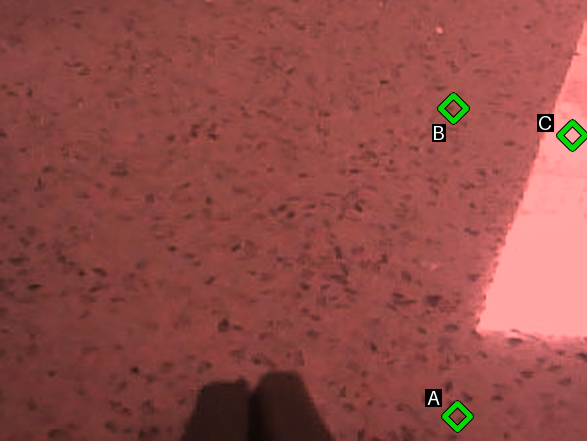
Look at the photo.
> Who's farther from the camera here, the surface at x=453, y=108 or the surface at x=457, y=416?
The surface at x=453, y=108.
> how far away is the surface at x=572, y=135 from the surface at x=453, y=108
3.0 centimetres.
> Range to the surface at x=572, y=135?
24.9 centimetres.
